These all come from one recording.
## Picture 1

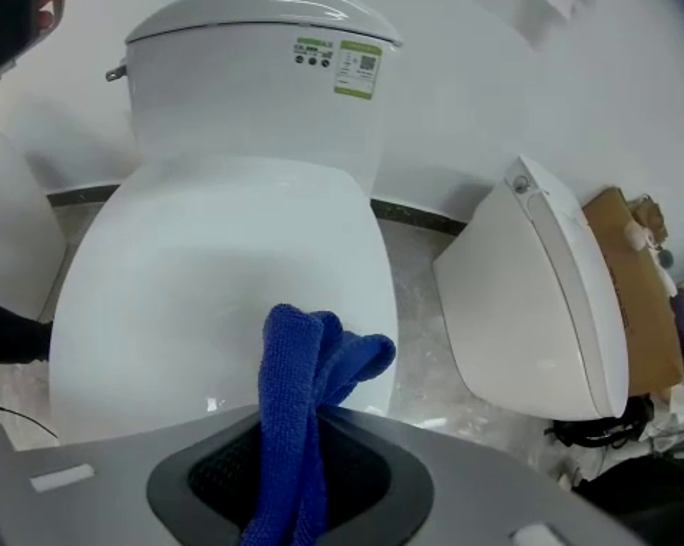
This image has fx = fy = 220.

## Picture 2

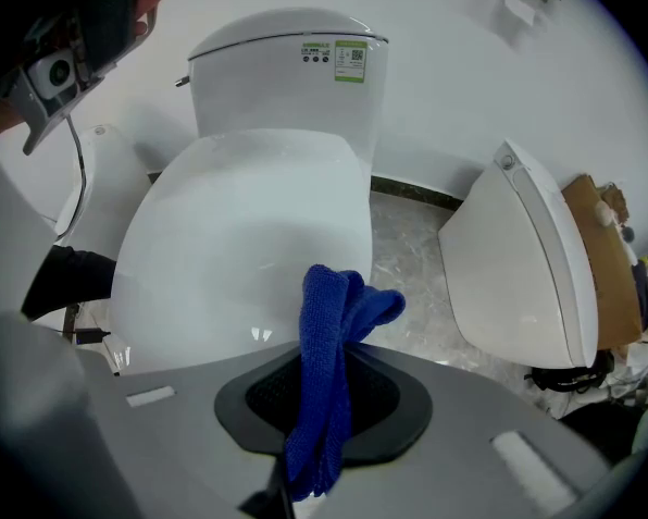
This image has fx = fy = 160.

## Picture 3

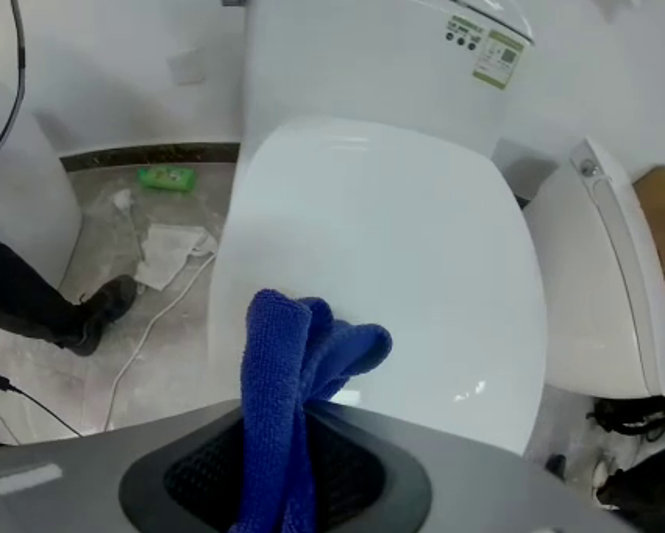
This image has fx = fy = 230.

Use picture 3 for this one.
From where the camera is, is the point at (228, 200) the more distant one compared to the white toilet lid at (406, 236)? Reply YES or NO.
YES

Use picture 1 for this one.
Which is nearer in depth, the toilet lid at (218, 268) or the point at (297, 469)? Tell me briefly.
The point at (297, 469) is nearer the lens.

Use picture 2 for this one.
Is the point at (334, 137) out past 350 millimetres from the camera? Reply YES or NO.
NO

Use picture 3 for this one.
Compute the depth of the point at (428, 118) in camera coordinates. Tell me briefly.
It's about 315 millimetres away.

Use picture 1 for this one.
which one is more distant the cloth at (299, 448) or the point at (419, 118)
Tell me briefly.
The point at (419, 118), by depth.

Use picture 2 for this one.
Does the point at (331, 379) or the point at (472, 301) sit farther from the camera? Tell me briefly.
The point at (472, 301) lies farther out.

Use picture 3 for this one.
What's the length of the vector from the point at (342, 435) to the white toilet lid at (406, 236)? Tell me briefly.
The distance is about 188 millimetres.

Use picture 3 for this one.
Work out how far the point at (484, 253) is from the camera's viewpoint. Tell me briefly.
Maybe 240 millimetres.

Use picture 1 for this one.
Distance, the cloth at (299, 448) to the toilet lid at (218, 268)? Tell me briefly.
Around 171 millimetres, point to point.

